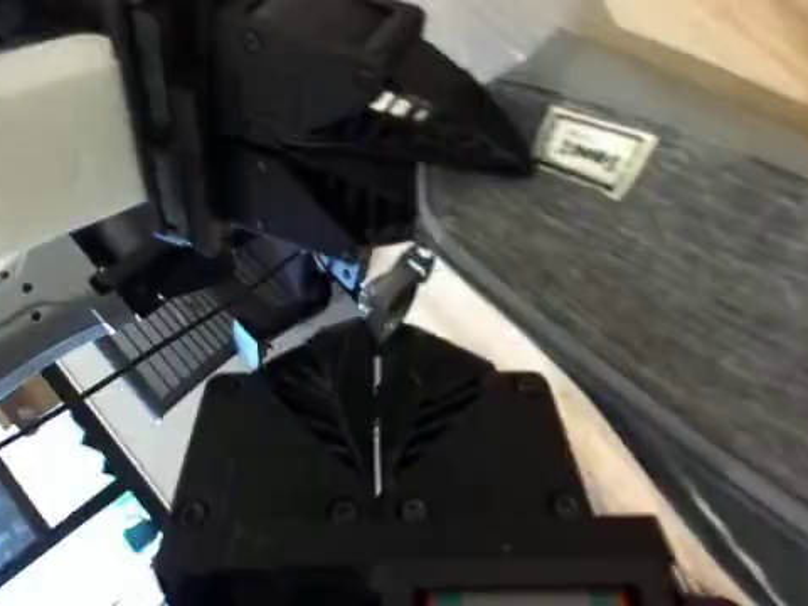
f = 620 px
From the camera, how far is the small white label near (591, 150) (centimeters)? 18.8 cm
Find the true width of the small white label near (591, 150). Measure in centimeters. 1.9 cm
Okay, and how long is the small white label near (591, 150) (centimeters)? 3.3 cm
